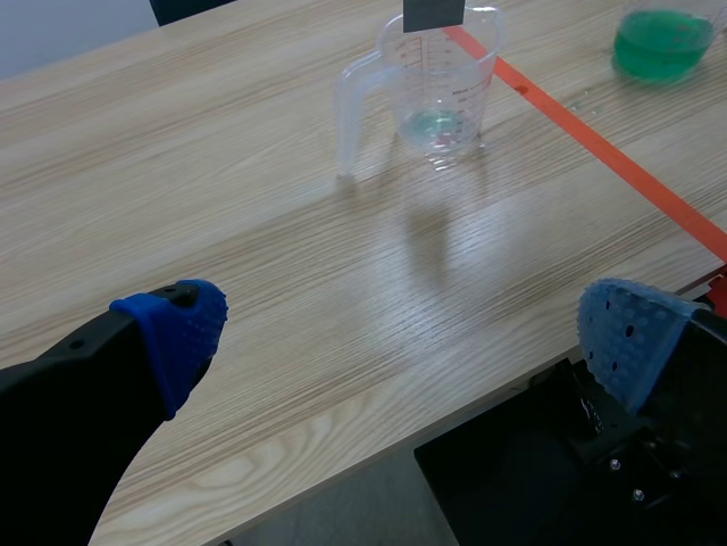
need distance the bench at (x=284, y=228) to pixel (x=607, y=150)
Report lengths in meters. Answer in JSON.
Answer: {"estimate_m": 0.269}
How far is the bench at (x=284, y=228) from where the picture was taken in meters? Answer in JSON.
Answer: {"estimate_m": 0.357}
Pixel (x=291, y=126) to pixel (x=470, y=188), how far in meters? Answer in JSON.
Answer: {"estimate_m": 0.185}
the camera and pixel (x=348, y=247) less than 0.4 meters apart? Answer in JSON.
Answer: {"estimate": true}
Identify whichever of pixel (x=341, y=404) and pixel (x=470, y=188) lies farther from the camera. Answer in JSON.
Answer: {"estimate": "pixel (x=470, y=188)"}
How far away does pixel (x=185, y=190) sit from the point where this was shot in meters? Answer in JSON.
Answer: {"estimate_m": 0.394}
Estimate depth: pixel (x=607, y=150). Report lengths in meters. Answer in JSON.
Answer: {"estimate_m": 0.361}
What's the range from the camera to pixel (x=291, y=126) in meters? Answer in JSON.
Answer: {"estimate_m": 0.426}
